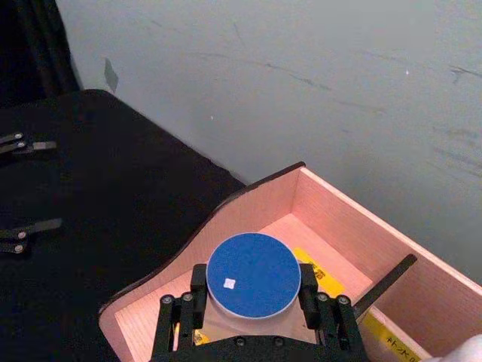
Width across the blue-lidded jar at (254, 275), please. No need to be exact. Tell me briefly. About 5 centimeters across.
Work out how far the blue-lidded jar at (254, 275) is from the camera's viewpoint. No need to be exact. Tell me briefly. 14 centimeters, roughly.
